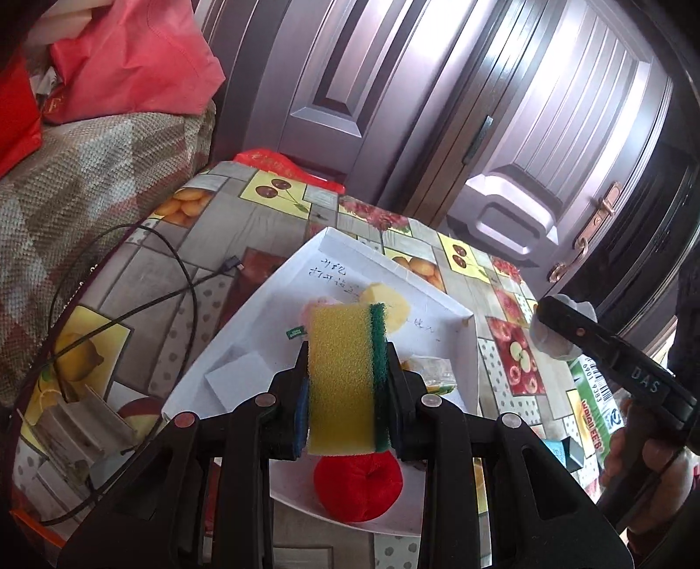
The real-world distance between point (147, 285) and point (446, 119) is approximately 67.8 cm.
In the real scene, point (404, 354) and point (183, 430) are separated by 28.3 cm, point to point.
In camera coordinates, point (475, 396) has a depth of 25.8 cm.
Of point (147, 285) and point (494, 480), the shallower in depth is point (494, 480).
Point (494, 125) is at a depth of 49.3 cm.
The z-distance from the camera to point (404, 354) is 31.3 cm.
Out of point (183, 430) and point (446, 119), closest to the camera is point (183, 430).
